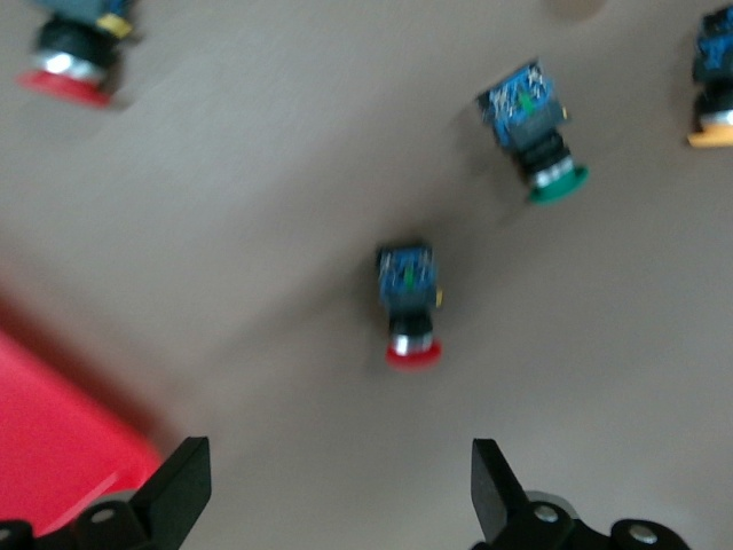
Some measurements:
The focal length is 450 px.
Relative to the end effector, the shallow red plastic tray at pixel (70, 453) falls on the left.
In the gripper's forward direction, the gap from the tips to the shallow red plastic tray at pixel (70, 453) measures 13 cm.
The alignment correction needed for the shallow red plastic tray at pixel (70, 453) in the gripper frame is 20 cm left and 7 cm down.
